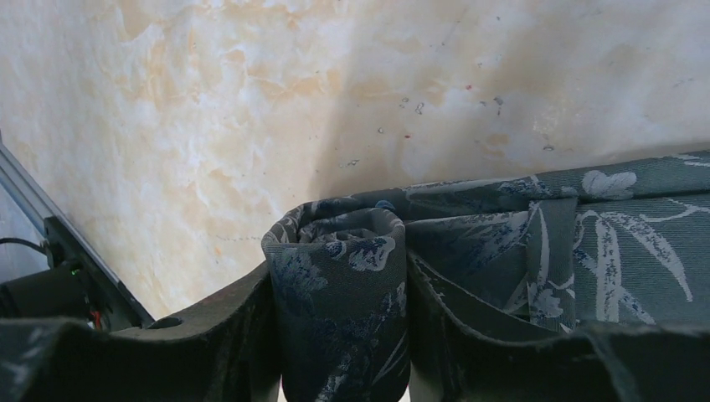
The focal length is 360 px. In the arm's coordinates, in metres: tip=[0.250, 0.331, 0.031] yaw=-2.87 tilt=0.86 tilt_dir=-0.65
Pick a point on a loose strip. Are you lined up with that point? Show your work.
Loose strip: at (551, 264)
Spot straight below the gripper: (369, 241)
Gap right in the image ≈ 0.074 m
Gap up in the image ≈ 0.011 m, ignoring height (the point only appears below the landing spot because of the viewpoint)
Image right, in the arm's axes = (cos(yaw), sin(yaw)) = (cos(-2.87), sin(-2.87)) = (-0.963, -0.268)
Image up, in the arm's axes = (-sin(yaw), cos(yaw)) = (0.268, -0.963)
Move = gap right * image right + gap up * image up = 0.074 * (-0.963, -0.268) + 0.011 * (0.268, -0.963) = (-0.068, -0.030) m
New position = tip + move = (0.250, 0.331) + (-0.068, -0.030) = (0.182, 0.301) m
Length of the move = sqrt((-0.068)^2 + (-0.030)^2) = 0.074 m
Lined up (within 0.02 m)? 0.074 >= 0.02, so no
